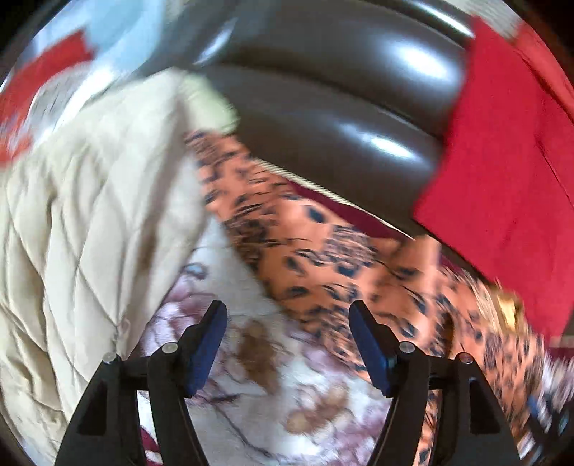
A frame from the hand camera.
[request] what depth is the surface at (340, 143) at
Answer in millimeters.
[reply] 289 millimeters
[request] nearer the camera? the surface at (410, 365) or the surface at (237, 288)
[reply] the surface at (410, 365)
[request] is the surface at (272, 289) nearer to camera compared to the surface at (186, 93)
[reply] yes
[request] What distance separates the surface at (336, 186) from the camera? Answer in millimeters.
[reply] 311 millimeters
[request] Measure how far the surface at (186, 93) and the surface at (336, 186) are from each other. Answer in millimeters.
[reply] 274 millimeters
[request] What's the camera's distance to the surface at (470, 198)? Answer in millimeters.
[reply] 262 millimeters
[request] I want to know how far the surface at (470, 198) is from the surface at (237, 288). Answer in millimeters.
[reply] 370 millimeters
